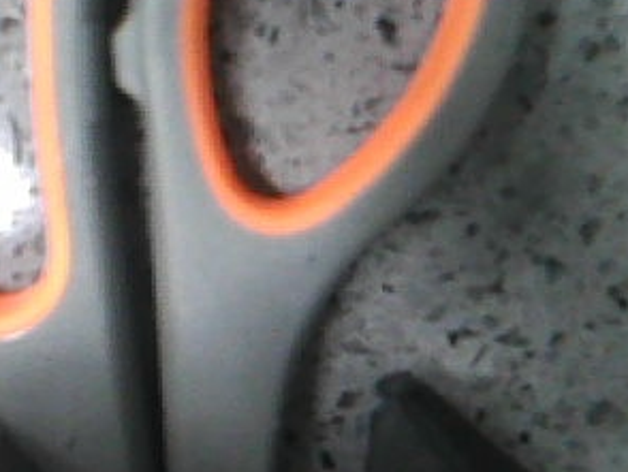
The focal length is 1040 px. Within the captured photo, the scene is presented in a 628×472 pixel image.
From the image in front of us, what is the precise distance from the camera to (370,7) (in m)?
0.120

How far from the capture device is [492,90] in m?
0.114

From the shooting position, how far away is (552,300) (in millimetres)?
130

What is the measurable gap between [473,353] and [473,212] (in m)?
0.017

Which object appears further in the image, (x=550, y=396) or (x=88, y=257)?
(x=550, y=396)

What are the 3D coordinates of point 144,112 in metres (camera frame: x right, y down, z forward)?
(-0.018, -0.013, 0.112)

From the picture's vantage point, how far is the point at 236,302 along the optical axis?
114 millimetres

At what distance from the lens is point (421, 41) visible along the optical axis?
0.121 m

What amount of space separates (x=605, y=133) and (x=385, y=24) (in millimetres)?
29

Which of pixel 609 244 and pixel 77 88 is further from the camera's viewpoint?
pixel 609 244

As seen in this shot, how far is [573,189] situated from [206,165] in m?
0.045

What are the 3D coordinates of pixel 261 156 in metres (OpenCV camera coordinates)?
(-0.006, -0.009, 0.122)

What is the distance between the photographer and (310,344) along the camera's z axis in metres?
0.128

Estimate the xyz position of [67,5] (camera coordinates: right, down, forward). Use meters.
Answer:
(-0.026, -0.024, 0.106)

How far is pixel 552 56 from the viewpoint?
125 mm

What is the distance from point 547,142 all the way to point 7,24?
0.211 feet

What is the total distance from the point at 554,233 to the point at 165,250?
47mm

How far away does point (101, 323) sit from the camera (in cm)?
11.3

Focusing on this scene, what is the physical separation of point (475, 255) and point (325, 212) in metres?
0.023

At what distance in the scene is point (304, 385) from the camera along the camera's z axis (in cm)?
12.9

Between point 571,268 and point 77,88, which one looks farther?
point 571,268
